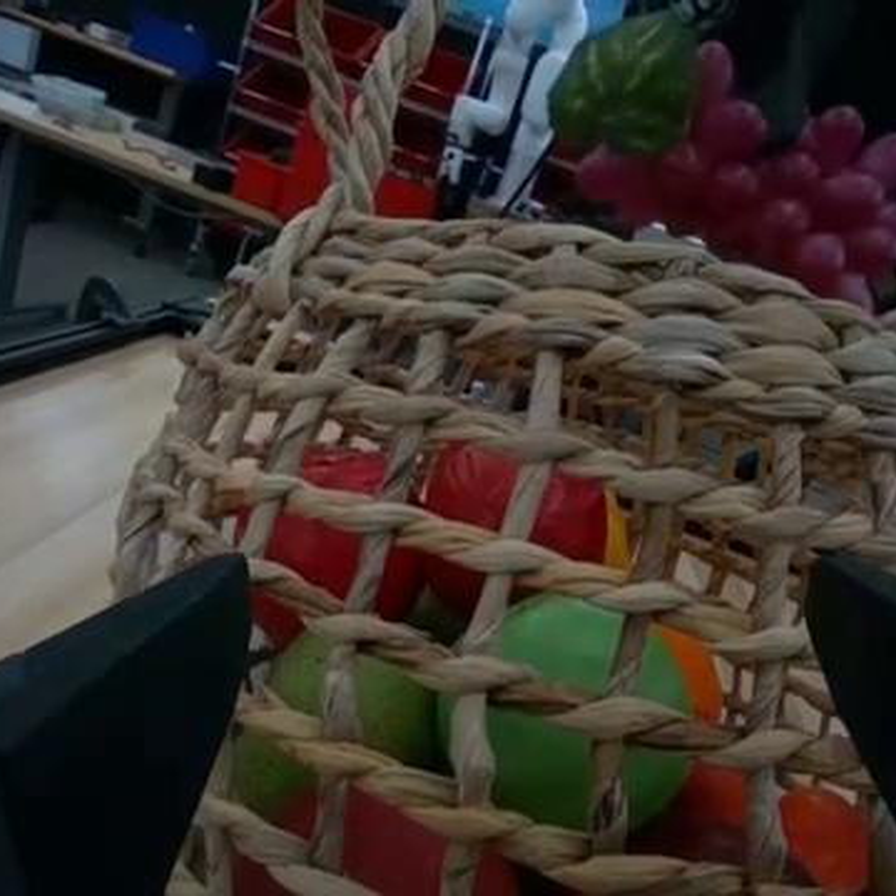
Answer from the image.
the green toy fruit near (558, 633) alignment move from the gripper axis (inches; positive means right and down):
[+0.3, +1.2]
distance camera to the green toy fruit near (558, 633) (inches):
6.1
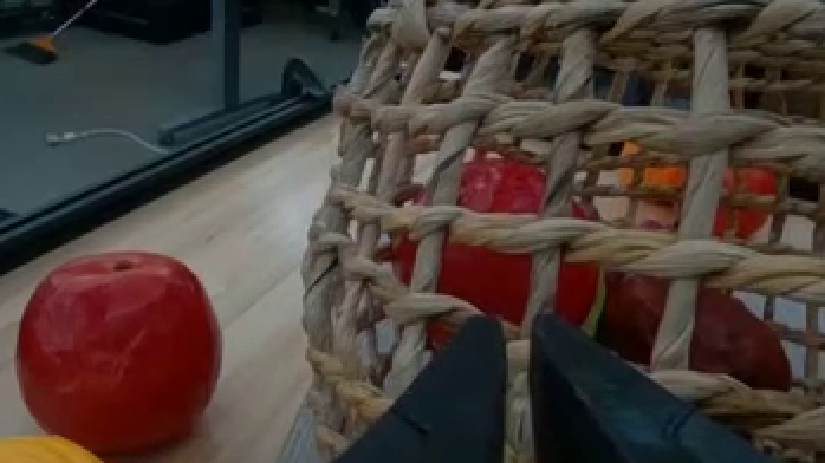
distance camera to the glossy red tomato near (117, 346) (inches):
11.7
